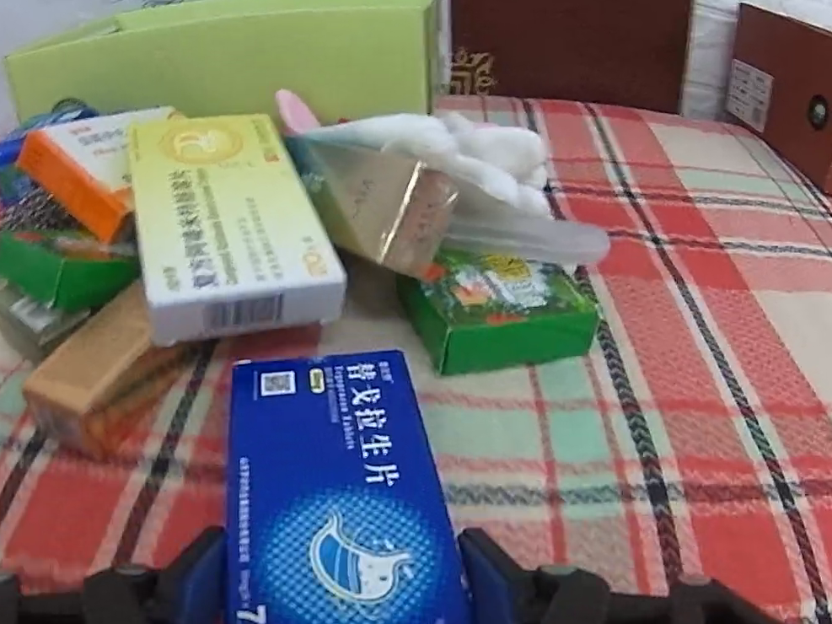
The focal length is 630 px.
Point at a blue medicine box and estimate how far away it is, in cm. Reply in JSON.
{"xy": [340, 485], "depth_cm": 14.3}
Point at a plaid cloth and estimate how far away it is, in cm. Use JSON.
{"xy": [719, 433], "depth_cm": 19.0}
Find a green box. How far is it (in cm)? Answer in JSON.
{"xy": [500, 314], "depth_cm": 21.3}
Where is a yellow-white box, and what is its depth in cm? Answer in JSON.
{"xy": [222, 239], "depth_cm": 20.8}
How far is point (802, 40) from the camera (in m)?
0.304
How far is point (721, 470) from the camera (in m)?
0.178
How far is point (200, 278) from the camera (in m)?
0.194
